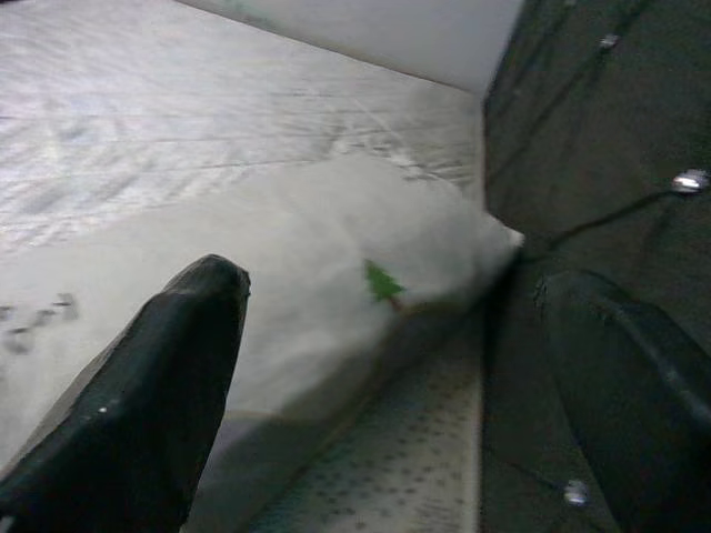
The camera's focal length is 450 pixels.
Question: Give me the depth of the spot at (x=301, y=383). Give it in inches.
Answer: 13.9 inches

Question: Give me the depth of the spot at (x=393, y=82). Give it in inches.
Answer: 49.4 inches

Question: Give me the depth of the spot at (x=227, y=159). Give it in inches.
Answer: 31.6 inches

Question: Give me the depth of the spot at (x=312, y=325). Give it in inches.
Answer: 14.9 inches

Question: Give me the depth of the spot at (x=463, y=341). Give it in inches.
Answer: 23.3 inches

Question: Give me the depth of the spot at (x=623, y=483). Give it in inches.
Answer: 2.9 inches

